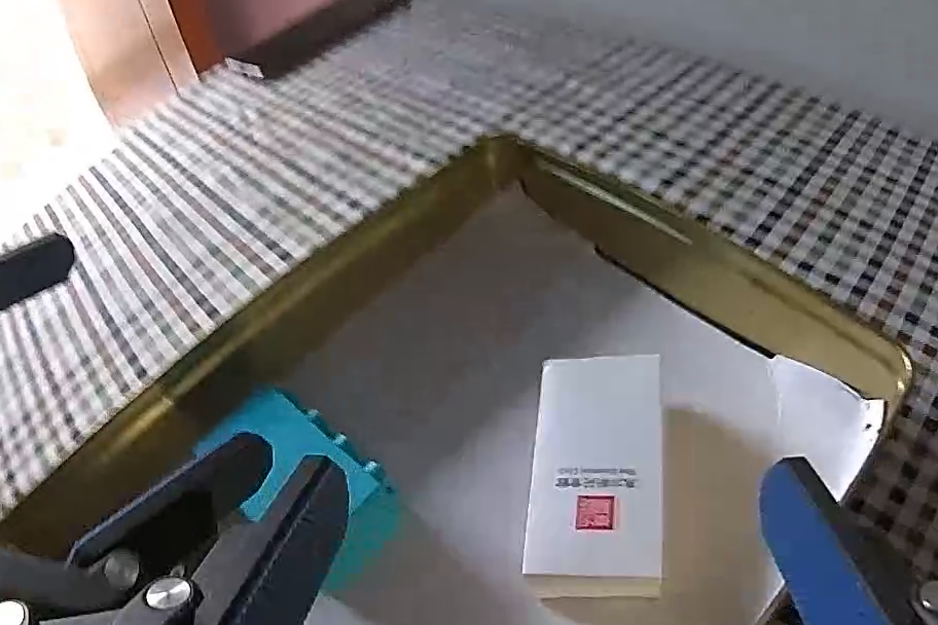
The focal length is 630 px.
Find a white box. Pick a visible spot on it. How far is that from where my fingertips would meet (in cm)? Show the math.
Where the fingertips would meet: pixel (556, 467), depth ≈ 12.9 cm
White box: pixel (594, 471), depth ≈ 18.9 cm
Forward = object depth − fingertip depth = 18.9 − 12.9 = 6.0 cm
Right of the fingertips ≈ 1.2 cm
Down from the fingertips ≈ 1.8 cm
Straight-line distance = √(forward² + right² + down²) = √(6.0² + 1.2² + 1.8²) = 6.4 cm
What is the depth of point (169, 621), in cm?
6.1
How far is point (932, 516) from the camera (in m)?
0.20
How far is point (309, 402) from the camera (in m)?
0.24
